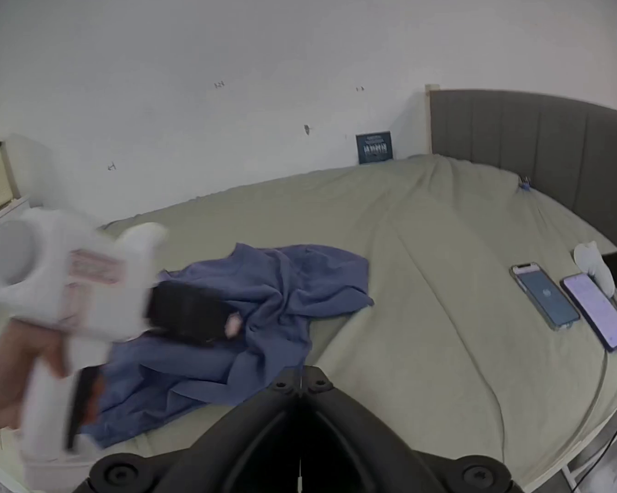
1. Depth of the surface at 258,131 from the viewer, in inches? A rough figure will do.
43 inches
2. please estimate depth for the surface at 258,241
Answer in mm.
592 millimeters
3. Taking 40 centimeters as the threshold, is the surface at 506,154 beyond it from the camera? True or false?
true
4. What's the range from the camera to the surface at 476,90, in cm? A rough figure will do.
70 centimeters
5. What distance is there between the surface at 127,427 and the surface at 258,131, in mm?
1148 millimeters
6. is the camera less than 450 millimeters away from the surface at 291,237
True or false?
false
